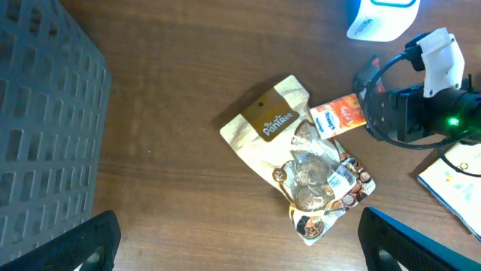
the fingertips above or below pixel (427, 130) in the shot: below
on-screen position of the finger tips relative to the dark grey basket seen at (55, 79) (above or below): below
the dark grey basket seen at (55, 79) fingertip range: 0.268 m
